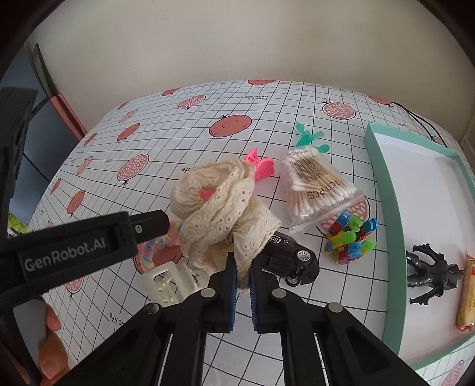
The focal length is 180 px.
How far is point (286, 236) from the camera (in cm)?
14.1
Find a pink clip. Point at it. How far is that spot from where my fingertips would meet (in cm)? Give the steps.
Where the fingertips would meet: pixel (242, 259), depth ≈ 12.9 cm
Pink clip: pixel (264, 166), depth ≈ 19.2 cm
Forward = object depth - fingertip depth = 19.2 - 12.9 = 6.3 cm
Right of the fingertips ≈ 2.5 cm
Down from the fingertips ≈ -8.2 cm
Distance = √(forward² + right² + down²) = √(6.3² + 2.5² + (-8.2)²) = 10.6 cm
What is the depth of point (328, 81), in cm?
35.0
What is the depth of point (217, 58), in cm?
39.6
